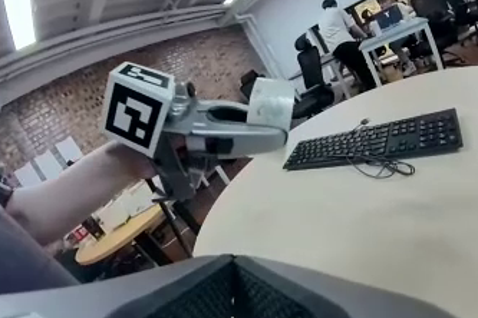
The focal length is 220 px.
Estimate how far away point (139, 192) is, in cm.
109.7
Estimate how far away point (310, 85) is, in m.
2.35
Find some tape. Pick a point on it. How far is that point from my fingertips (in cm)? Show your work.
Where the fingertips would meet: at (221, 253), depth ≈ 10.7 cm
Tape: at (270, 93), depth ≈ 23.7 cm
Forward = object depth − fingertip depth = 23.7 − 10.7 = 13.0 cm
Right of the fingertips ≈ 4.7 cm
Down from the fingertips ≈ -11.8 cm
Distance = √(forward² + right² + down²) = √(13.0² + 4.7² + (-11.8)²) = 18.2 cm
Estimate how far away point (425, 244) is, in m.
0.21
